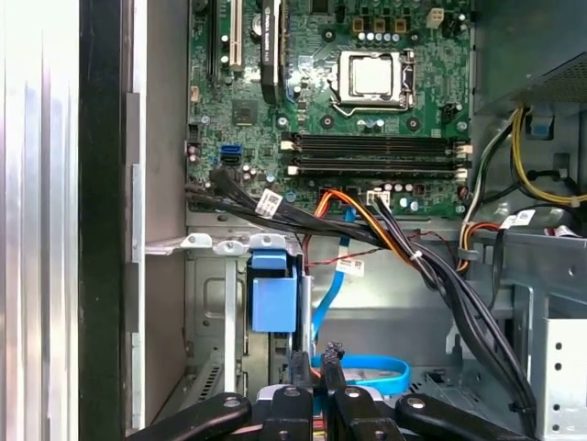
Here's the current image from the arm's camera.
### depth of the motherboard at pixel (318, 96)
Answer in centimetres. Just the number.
31.2

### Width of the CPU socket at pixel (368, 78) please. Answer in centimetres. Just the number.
4.6

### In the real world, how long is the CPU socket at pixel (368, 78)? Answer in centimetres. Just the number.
7.0

